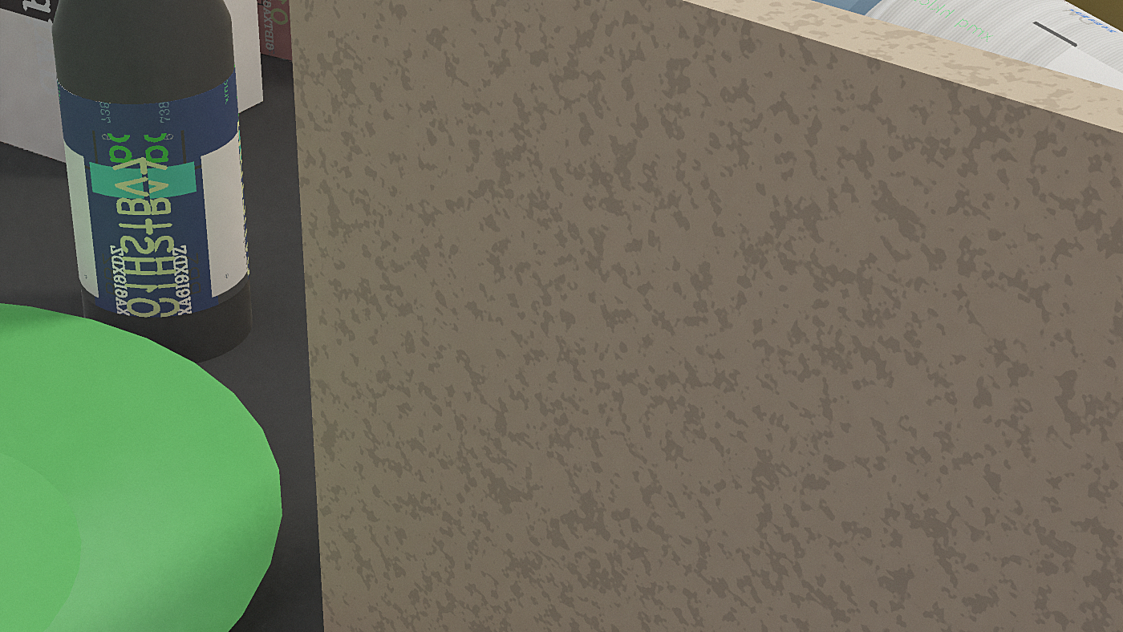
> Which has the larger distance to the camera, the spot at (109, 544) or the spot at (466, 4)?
spot at (109, 544)
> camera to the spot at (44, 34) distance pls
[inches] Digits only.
25
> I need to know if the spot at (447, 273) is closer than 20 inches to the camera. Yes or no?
yes
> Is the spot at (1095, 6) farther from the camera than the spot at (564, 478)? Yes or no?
yes
